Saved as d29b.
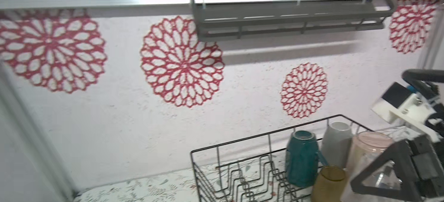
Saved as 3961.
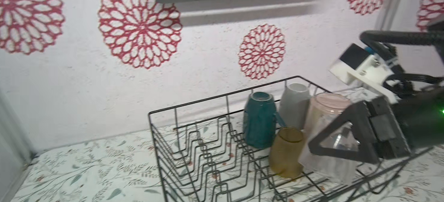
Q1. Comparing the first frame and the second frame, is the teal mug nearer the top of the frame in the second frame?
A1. yes

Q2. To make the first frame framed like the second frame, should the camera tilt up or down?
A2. down

